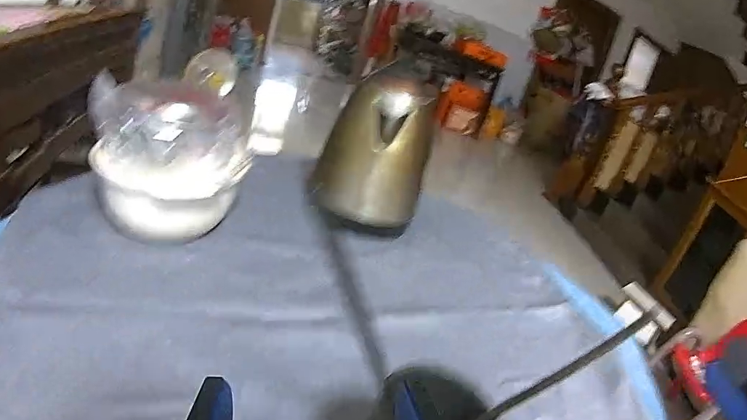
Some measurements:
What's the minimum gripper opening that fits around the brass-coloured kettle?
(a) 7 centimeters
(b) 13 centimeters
(b) 13 centimeters
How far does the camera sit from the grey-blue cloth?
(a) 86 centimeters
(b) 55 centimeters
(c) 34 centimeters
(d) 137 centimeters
(c) 34 centimeters
